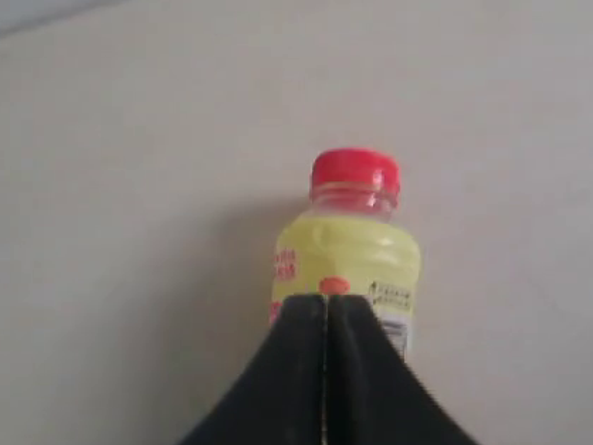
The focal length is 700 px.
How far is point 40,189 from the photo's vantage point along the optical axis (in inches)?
13.84

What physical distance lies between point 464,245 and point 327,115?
0.317 feet

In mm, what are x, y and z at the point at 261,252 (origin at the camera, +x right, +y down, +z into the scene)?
(-17, 14, 338)

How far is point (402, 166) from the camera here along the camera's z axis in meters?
0.349

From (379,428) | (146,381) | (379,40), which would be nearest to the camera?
(379,428)

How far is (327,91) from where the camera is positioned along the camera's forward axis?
1.196ft

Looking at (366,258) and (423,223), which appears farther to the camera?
(423,223)

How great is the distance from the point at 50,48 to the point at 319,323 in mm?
323

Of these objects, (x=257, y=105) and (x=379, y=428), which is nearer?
(x=379, y=428)

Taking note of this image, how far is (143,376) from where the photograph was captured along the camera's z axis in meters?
0.323

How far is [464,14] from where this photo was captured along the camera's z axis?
1.238 ft

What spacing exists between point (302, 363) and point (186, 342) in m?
0.241

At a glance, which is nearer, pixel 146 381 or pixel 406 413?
pixel 406 413

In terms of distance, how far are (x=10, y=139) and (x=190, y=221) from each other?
0.340 ft

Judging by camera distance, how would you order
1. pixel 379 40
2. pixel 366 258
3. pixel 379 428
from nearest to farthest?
1. pixel 379 428
2. pixel 366 258
3. pixel 379 40

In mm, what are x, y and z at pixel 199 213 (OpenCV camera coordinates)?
(-48, -5, 345)

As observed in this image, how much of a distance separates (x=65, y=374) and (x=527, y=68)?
0.274 metres

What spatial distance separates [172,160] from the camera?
13.96 inches

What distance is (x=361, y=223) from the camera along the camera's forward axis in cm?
27.9

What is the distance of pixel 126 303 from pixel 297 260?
3.91 inches

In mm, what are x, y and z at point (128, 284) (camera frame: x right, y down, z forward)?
(-79, 28, 336)

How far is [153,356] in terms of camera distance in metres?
0.326

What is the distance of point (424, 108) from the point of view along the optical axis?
35.9cm
